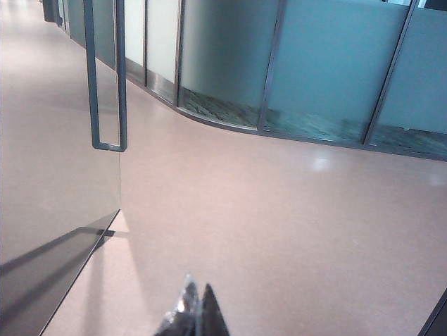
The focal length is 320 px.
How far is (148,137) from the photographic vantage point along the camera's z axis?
8.360ft

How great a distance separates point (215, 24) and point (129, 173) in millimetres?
1505

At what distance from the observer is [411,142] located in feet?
9.965

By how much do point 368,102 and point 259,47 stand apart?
3.615 ft

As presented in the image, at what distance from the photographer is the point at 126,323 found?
1082 millimetres

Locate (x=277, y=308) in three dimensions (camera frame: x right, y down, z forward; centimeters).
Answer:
(20.8, 53.6, 122.2)

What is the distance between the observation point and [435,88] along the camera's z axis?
2.781 m

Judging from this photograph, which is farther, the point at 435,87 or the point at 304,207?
the point at 435,87

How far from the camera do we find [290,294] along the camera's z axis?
1291 millimetres

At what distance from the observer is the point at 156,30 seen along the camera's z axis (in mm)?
3202

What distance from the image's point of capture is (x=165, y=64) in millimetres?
3256

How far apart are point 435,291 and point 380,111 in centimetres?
187.9

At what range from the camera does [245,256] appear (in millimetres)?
1458

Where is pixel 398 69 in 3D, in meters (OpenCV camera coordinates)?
(1.491, -0.842, 2.722)

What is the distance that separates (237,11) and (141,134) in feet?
4.144

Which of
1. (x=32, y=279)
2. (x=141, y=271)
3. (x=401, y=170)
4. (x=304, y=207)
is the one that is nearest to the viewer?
(x=32, y=279)

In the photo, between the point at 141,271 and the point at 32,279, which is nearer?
the point at 32,279

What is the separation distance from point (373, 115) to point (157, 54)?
2.208 meters

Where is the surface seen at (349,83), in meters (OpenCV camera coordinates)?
(1.106, -0.742, 2.799)

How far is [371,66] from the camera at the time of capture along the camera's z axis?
2.721 m

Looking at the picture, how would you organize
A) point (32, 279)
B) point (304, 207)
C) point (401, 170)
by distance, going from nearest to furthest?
point (32, 279), point (304, 207), point (401, 170)

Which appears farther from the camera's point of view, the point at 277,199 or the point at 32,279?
the point at 277,199

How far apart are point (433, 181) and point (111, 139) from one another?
2.482 meters
